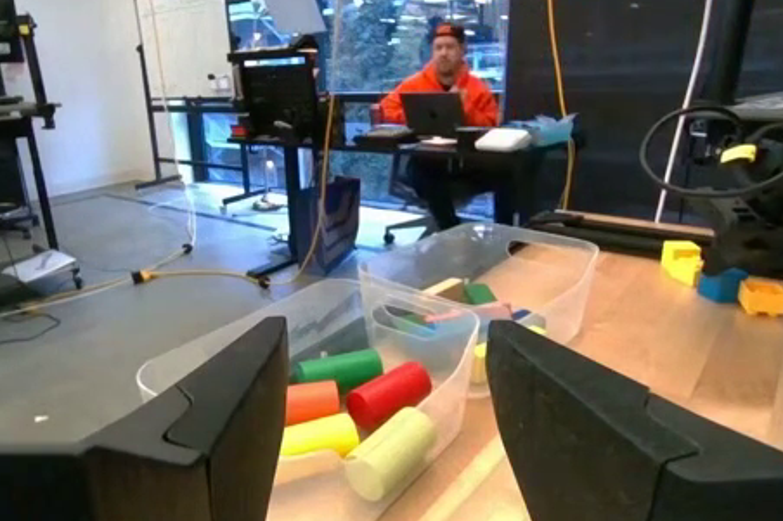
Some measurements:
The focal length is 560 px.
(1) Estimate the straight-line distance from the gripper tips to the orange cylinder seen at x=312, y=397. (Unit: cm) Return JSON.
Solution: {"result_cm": 28.1}
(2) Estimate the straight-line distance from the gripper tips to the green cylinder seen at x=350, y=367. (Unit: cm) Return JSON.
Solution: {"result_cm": 30.8}
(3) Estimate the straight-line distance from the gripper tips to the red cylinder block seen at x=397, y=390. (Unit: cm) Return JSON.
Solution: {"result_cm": 29.1}
